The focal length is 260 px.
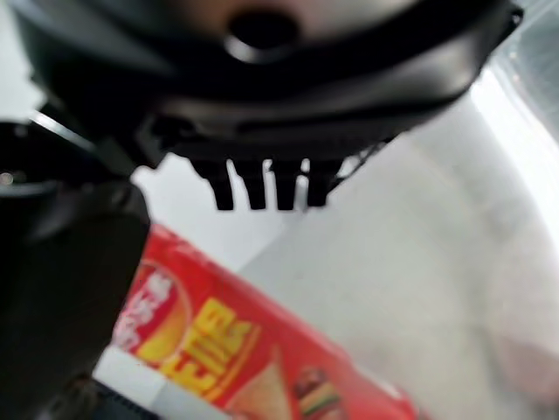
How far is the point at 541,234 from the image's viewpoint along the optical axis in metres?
0.172

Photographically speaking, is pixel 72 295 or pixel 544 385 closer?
pixel 72 295

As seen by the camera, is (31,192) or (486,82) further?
(486,82)

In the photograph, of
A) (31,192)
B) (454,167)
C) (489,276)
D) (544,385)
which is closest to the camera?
(31,192)

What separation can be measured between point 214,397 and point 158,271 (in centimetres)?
6.6

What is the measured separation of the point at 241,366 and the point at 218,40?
5.10 inches

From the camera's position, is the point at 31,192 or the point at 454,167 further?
the point at 454,167

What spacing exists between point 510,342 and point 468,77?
162 millimetres

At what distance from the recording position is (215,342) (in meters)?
0.128

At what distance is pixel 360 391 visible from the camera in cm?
13.6

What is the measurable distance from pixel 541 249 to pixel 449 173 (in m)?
0.153

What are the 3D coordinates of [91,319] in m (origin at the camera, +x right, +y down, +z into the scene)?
(-0.048, 0.026, 0.067)

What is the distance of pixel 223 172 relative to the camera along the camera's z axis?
0.346 feet

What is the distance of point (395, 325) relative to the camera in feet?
0.758

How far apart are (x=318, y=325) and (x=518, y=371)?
0.239 meters

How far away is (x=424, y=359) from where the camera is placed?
0.612 ft

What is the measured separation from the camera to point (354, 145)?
7.4cm

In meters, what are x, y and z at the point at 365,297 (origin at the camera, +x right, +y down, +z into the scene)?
(0.099, 0.089, 0.297)

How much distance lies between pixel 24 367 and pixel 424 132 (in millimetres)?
521

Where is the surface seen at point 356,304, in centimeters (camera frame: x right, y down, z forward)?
(9.1, 9.8, 30.3)

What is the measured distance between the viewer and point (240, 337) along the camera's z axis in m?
0.130

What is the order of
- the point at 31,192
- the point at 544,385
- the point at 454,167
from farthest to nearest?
the point at 454,167 > the point at 544,385 > the point at 31,192

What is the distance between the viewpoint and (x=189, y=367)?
126mm
